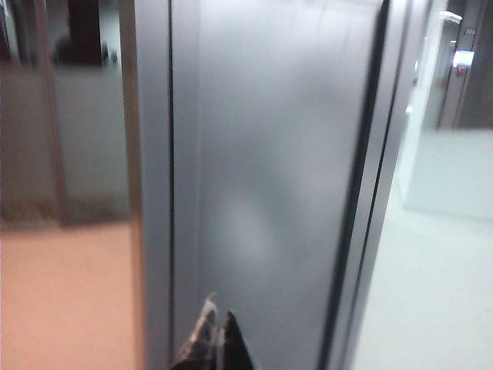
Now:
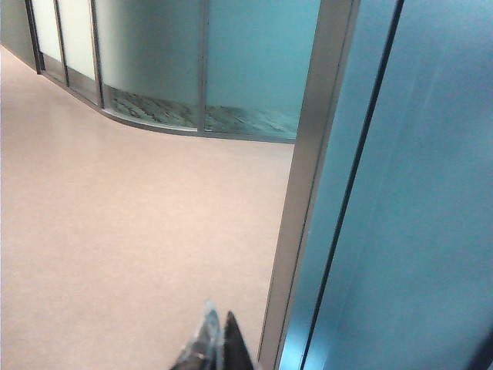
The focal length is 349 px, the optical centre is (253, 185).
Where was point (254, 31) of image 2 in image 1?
[108, 123]
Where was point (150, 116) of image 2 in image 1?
[1, 219]
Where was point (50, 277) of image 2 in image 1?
out of view
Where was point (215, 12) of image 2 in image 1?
[62, 109]
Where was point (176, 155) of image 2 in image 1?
[39, 261]
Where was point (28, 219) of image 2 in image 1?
out of view
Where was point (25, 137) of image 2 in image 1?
out of view
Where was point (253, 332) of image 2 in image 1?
out of view
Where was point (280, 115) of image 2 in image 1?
hidden
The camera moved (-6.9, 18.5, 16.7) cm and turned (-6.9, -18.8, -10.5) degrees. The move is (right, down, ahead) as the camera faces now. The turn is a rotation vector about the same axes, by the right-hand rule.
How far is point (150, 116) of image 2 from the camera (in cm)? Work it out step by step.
Match in image 1: (1, 219)
Lens distortion: small
Without the rotation = (1, 219) rotated by (6.9, 18.8, 10.5) degrees = (147, 145)
Shift in y = 145 - 116 = 29 px
Pixels from centre = 145 - 185 = -40 px
Depth = (focal length * move down - pixels from centre * move ahead) / shift = (349 * 18.5 - (-40) * 16.7) / 29 = (6456.5 - (-668)) / 29 = 7124.5 / 29 = 245.7 cm
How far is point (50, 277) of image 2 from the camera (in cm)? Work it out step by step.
Match in image 1: out of view, so can't triangulate
Estimated depth ~ 114.5 cm
